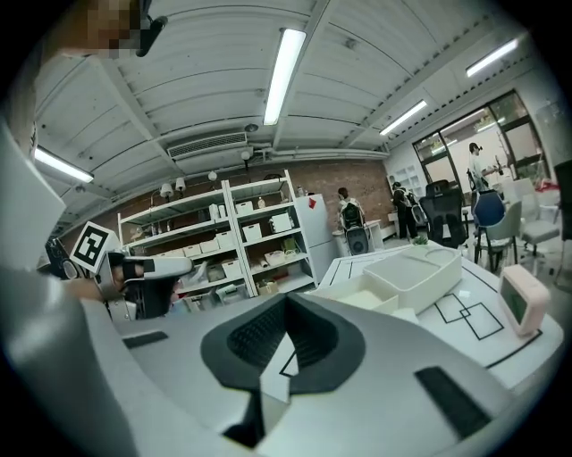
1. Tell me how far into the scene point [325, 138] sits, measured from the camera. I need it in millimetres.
~2788 millimetres.
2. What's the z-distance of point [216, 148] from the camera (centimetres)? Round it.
~187 centimetres.
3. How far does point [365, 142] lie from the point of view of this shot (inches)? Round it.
~122 inches.
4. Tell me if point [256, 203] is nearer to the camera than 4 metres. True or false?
True.
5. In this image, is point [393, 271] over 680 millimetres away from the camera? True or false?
False.
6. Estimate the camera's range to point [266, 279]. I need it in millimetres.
~1910 millimetres.
